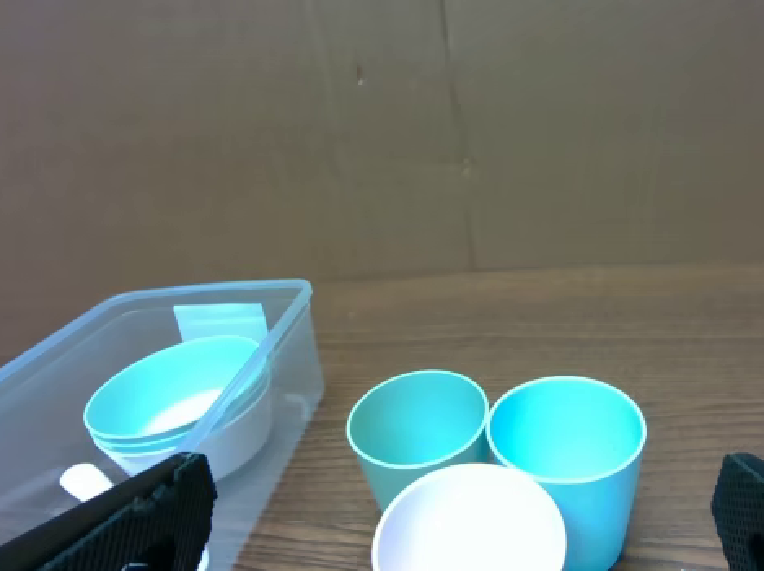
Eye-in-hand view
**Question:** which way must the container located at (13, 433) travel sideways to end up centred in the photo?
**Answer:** right

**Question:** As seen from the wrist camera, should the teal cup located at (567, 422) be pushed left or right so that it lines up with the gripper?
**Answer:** left

